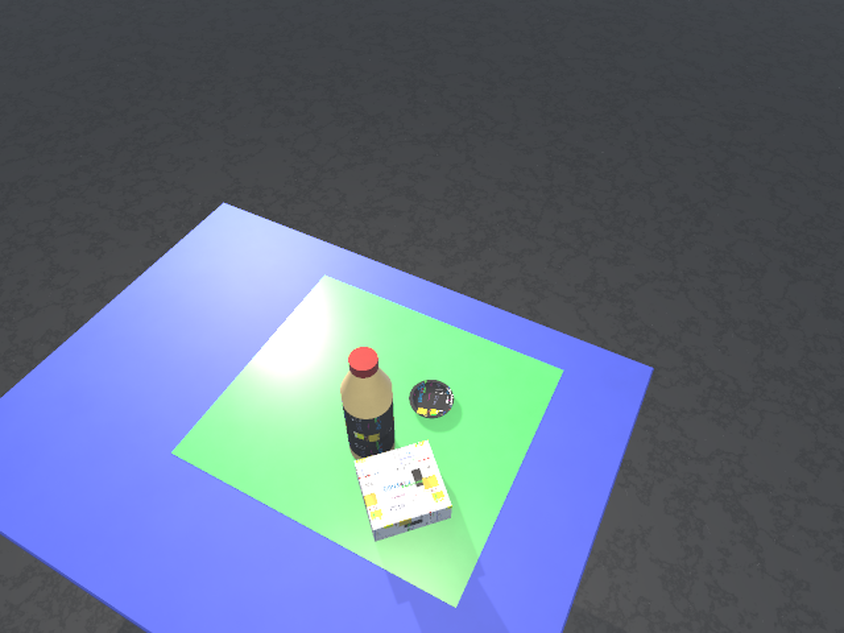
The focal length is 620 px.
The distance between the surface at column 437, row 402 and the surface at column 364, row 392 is 17.7 centimeters.
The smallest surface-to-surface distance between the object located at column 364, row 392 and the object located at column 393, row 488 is 0.5 centimeters.
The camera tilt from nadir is 40 degrees.
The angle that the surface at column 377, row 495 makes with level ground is 0 degrees.
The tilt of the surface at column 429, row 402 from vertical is 90 degrees.
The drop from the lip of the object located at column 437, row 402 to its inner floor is 0.8 centimeters.
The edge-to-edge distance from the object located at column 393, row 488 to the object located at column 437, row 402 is 4.4 centimeters.
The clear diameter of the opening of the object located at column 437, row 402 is 4.9 centimeters.
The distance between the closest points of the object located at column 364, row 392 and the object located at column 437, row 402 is 3.7 centimeters.
